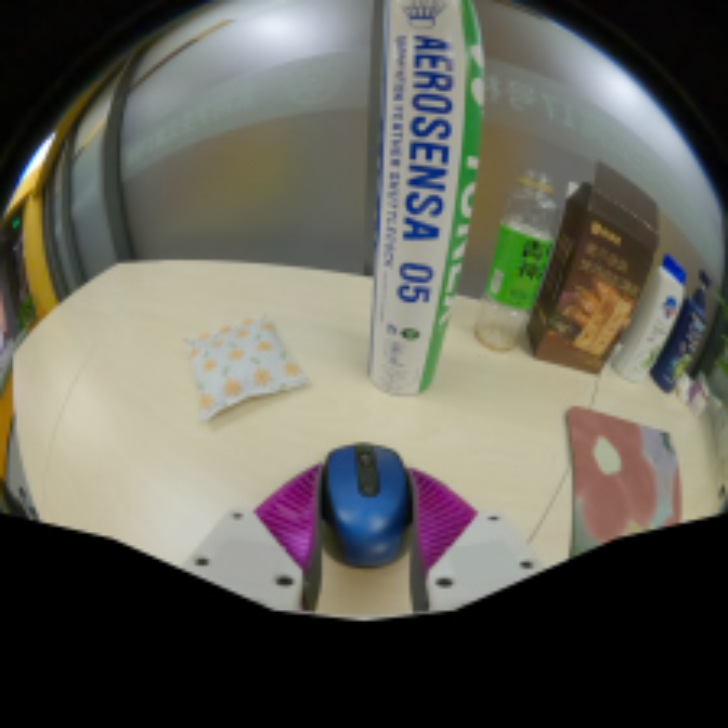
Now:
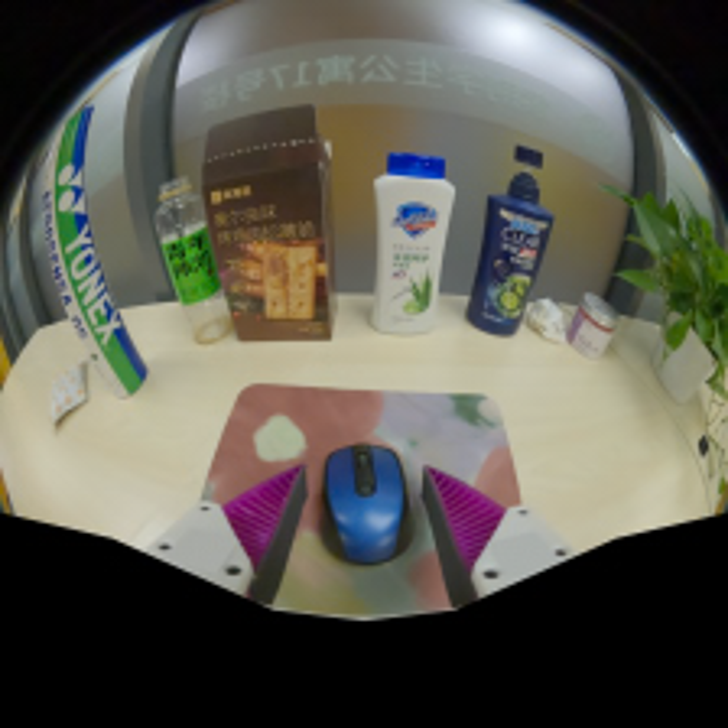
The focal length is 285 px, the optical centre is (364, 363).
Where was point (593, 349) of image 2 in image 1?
[697, 411]
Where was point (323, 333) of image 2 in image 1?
[598, 368]
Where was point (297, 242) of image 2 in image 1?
[627, 297]
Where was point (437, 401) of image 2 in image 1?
[657, 435]
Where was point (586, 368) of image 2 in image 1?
[694, 424]
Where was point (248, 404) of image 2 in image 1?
[578, 425]
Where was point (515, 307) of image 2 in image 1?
[679, 374]
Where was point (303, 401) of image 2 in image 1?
[609, 426]
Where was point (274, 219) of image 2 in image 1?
[623, 273]
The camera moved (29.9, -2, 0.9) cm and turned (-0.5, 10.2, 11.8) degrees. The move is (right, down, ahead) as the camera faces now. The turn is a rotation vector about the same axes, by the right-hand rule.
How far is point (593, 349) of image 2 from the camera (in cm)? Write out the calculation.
Same point in image 1: (697, 411)
Lens distortion: too large to triangulate
Depth ≈ 30.1 cm
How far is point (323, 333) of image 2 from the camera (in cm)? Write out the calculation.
Same point in image 1: (598, 368)
Lens distortion: too large to triangulate
Depth ≈ 32.0 cm
